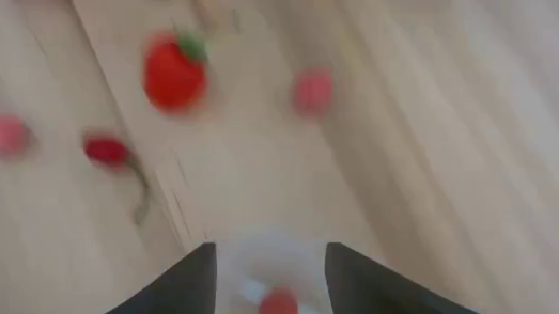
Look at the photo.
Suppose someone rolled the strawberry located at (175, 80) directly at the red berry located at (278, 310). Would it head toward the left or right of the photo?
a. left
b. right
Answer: b
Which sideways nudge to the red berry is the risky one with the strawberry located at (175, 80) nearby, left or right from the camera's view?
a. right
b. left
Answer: b
